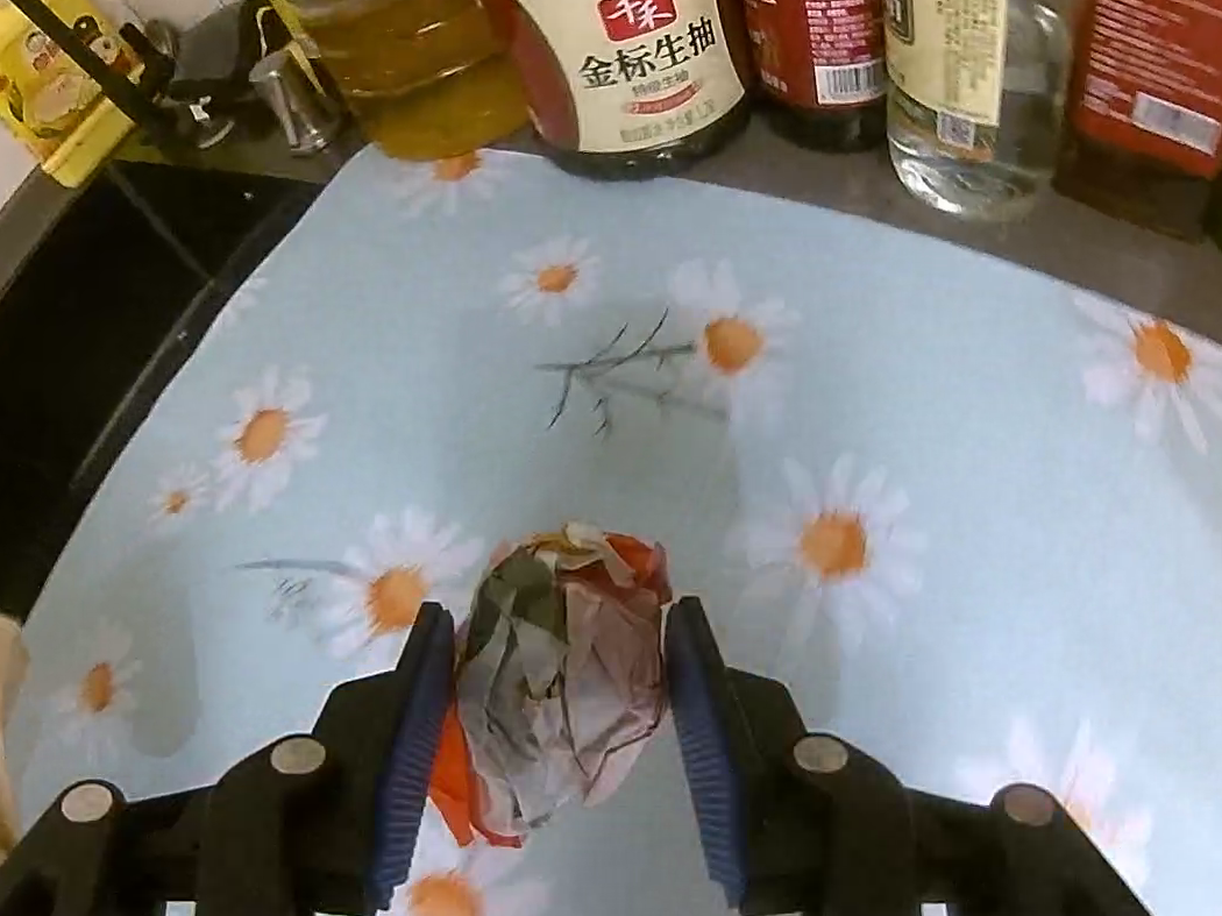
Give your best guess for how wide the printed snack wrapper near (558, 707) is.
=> ~3.3 centimetres
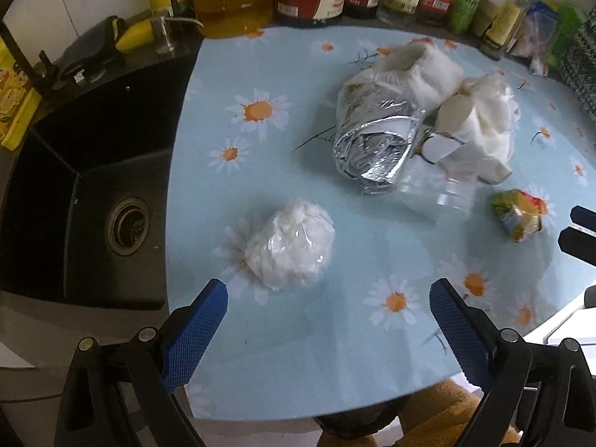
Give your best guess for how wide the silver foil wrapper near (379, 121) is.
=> ~5.5 centimetres
